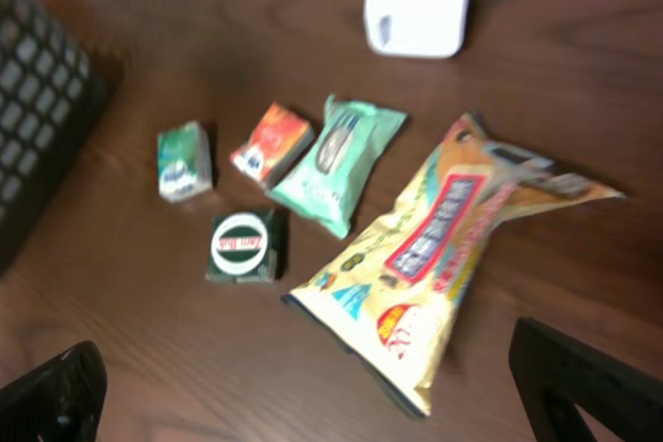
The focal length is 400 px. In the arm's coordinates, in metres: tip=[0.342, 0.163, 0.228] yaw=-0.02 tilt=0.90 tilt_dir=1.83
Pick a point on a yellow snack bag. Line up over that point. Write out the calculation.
Yellow snack bag: pixel (384, 295)
Where the gripper would land: (389, 386)
Error right in the image ≈ 0.004 m
Error up in the image ≈ 0.056 m
Image right, in the arm's axes = (cos(yaw), sin(yaw)) = (cos(-0.02), sin(-0.02)) = (1.000, -0.020)
Image up, in the arm's axes = (-sin(yaw), cos(yaw)) = (0.020, 1.000)
Move = error right × image right + error up × image up = 0.004 × (1.000, -0.020) + 0.056 × (0.020, 1.000) = (0.005, 0.056) m
New position = tip + move = (0.342, 0.163) + (0.005, 0.056) = (0.347, 0.219) m
Length of the move = √(0.005² + 0.056²) = 0.056 m
Lined up before the move (within 0.02 m)? 0.056 ≥ 0.02, so no
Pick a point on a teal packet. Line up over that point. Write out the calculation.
Teal packet: pixel (321, 188)
Where the gripper would land: (389, 386)
Error right in the image ≈ -0.045 m
Error up in the image ≈ 0.156 m
Image right, in the arm's axes = (cos(yaw), sin(yaw)) = (cos(-0.02), sin(-0.02)) = (1.000, -0.020)
Image up, in the arm's axes = (-sin(yaw), cos(yaw)) = (0.020, 1.000)
Move = error right × image right + error up × image up = -0.045 × (1.000, -0.020) + 0.156 × (0.020, 1.000) = (-0.042, 0.157) m
New position = tip + move = (0.342, 0.163) + (-0.042, 0.157) = (0.300, 0.320) m
Length of the move = √((-0.042)² + 0.157²) = 0.163 m
Lined up before the move (within 0.02 m)? 0.163 ≥ 0.02, so no
